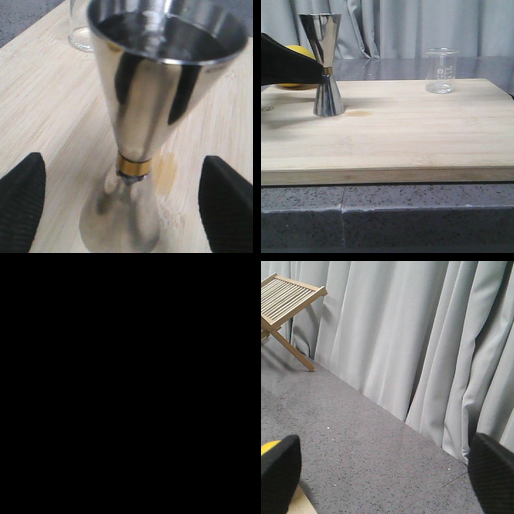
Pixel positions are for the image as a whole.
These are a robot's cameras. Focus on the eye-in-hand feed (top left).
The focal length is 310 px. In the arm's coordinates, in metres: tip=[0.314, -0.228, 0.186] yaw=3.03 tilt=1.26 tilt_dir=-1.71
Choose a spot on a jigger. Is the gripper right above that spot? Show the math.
Jigger: pixel (153, 112)
Going straight down, the gripper lands at: (124, 176)
Error right in the picture ≈ 0.004 m
Error up in the picture ≈ -0.002 m
Picture right, in the arm's axes = (cos(yaw), sin(yaw)) = (cos(3.03), sin(3.03)) = (-0.994, 0.111)
Picture up, in the arm's axes = (-sin(yaw), cos(yaw)) = (-0.111, -0.994)
Move = error right × picture right + error up × picture up = 0.004 × (-0.994, 0.111) + (-0.002) × (-0.111, -0.994) = (-0.004, 0.002) m
Target = tip + move = (0.314, -0.228) + (-0.004, 0.002) = (0.310, -0.226) m
Distance to move = √((-0.004)² + 0.002²) = 0.004 m
Lined up (within 0.02 m)? 0.004 < 0.02, so yes
